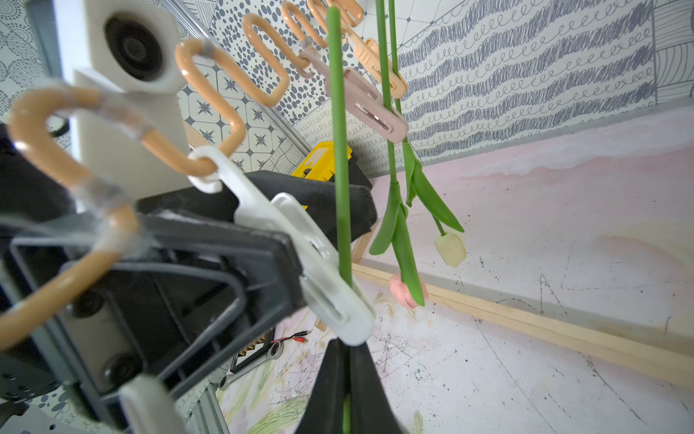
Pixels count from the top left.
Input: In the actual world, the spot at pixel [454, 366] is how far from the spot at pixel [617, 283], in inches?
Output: About 8.0 in.
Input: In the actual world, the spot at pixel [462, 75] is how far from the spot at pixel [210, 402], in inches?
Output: About 36.5 in.
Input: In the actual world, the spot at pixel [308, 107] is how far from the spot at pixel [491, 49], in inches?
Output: About 19.5 in.
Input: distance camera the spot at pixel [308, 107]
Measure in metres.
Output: About 0.750 m.
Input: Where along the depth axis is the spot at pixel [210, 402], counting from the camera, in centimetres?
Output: About 63.0 cm.
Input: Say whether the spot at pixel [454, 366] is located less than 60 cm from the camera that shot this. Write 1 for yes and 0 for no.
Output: 1
